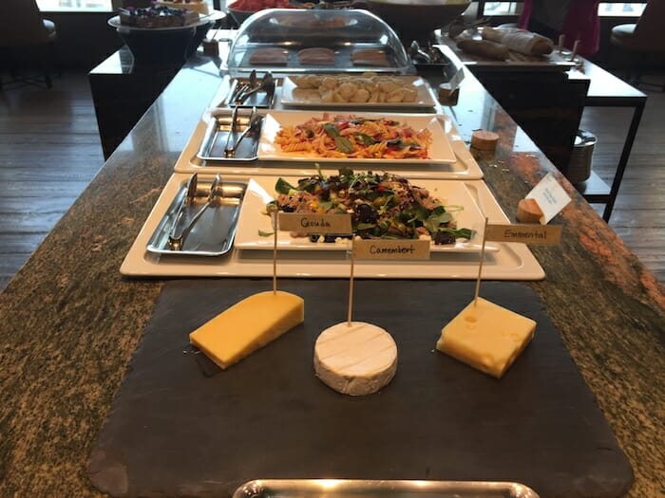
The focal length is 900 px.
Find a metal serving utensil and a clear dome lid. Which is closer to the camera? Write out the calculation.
Metal serving utensil: at (182, 235), depth ~ 125.6 cm
Clear dome lid: at (317, 43), depth ~ 226.2 cm
Comparison: 125.6 < 226.2
Closer: metal serving utensil
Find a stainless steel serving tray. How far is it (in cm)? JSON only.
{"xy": [206, 226], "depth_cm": 130.7}
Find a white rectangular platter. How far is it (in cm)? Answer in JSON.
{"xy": [331, 259], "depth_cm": 122.7}
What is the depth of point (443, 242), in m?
1.225
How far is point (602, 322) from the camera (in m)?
1.130
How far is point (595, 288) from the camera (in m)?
1.193
